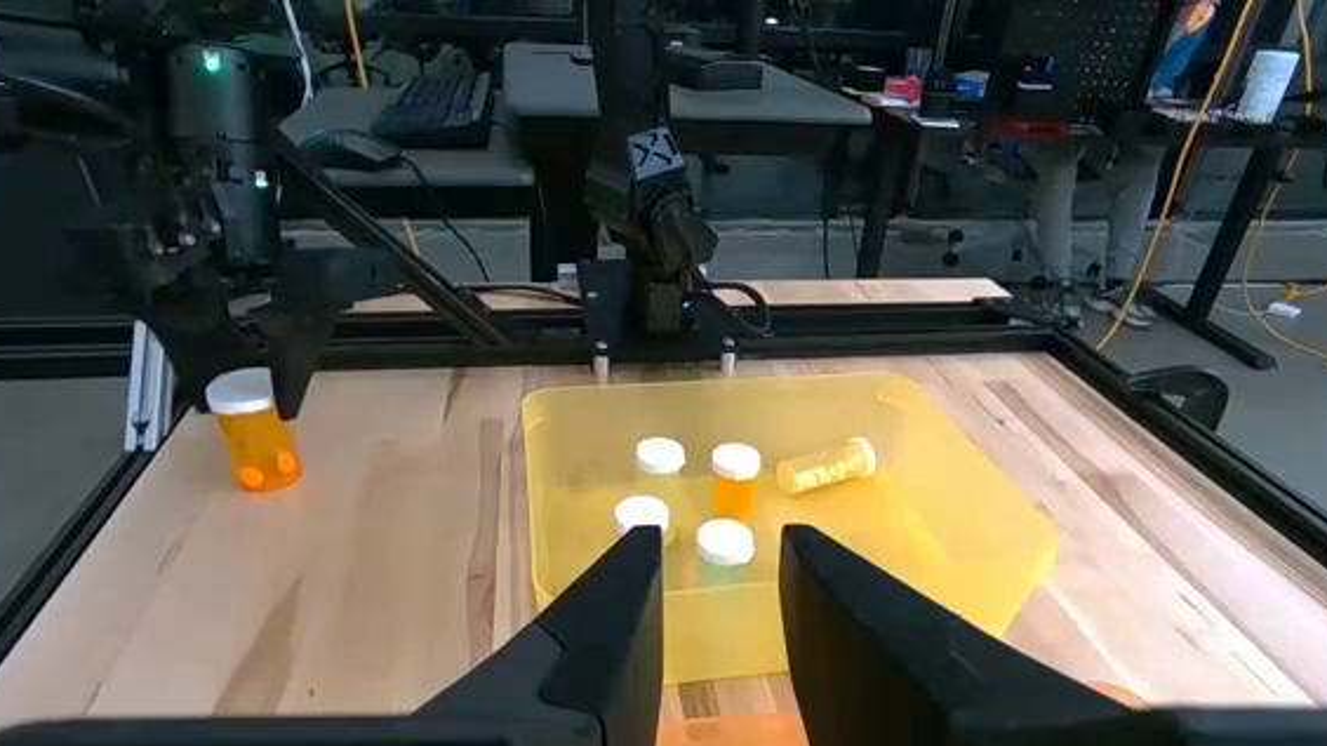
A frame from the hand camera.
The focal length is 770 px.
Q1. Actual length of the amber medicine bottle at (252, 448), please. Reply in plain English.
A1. The real-world length of the amber medicine bottle at (252, 448) comes to approximately 73mm.

